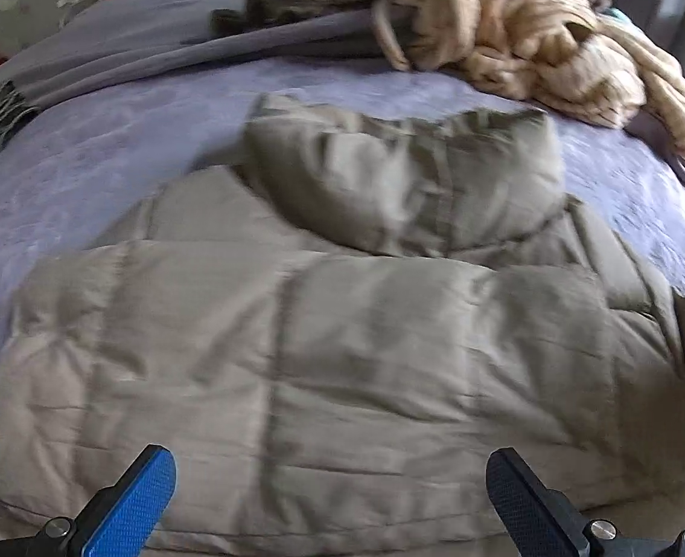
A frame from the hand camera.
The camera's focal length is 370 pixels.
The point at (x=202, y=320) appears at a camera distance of 17.5 centimeters.
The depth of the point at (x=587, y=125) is 40.5 centimeters.
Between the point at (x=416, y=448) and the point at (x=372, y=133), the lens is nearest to the point at (x=416, y=448).
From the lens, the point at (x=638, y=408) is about 15.9 centimeters away.
